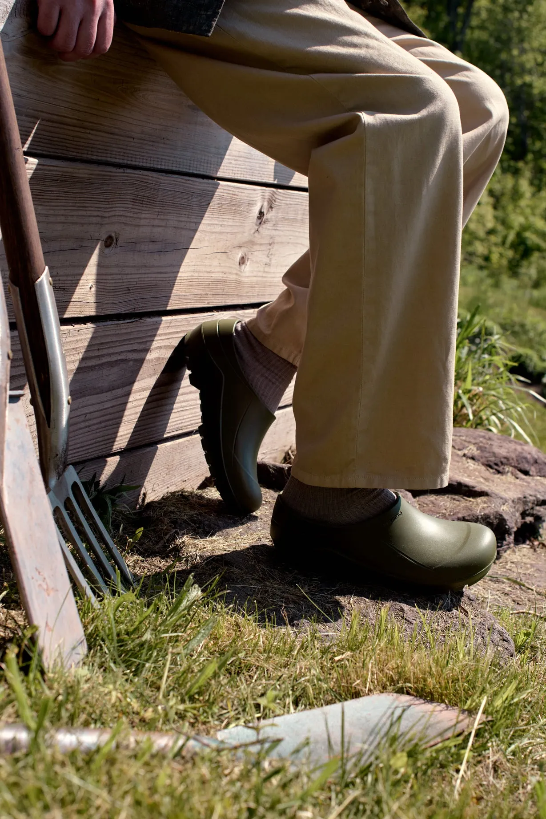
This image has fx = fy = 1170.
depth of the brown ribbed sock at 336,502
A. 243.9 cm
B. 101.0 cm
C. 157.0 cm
C.
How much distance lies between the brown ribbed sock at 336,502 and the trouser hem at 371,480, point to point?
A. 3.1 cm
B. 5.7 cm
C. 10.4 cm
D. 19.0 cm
C.
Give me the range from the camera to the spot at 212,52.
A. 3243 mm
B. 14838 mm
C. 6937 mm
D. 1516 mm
D.
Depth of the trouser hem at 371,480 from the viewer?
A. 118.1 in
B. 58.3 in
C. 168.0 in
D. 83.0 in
B.
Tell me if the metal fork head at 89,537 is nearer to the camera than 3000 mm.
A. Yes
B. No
A.
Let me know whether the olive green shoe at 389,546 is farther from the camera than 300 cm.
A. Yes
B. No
B.
